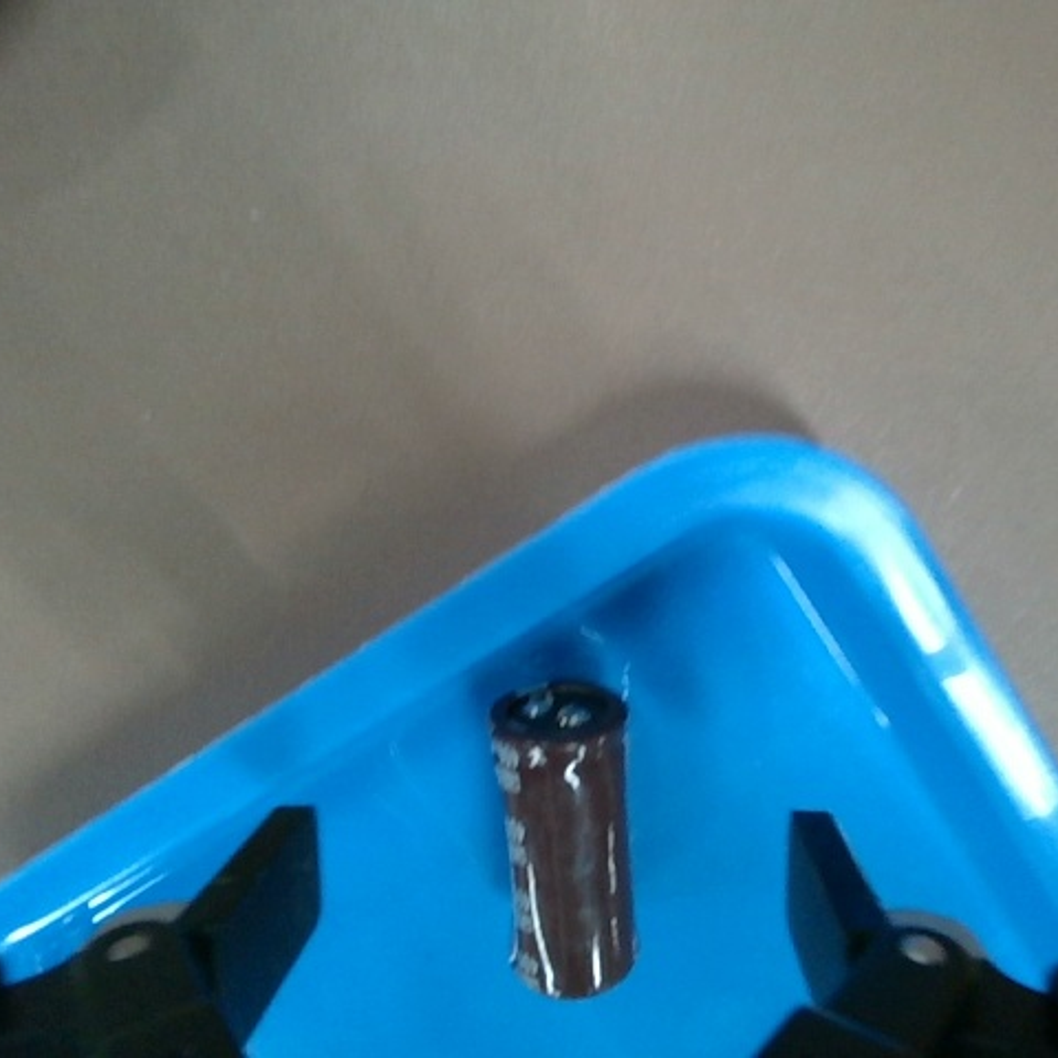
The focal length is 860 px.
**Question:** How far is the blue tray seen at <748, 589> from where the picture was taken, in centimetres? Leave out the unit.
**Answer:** 18.4

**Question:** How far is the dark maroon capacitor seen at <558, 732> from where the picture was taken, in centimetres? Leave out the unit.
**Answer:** 16.7

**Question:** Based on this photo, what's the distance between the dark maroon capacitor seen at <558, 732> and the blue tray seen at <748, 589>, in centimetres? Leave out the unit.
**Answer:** 5.1

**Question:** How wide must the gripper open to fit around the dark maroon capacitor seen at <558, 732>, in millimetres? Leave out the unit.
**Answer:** 24

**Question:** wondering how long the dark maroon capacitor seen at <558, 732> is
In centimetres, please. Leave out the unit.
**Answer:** 6.5

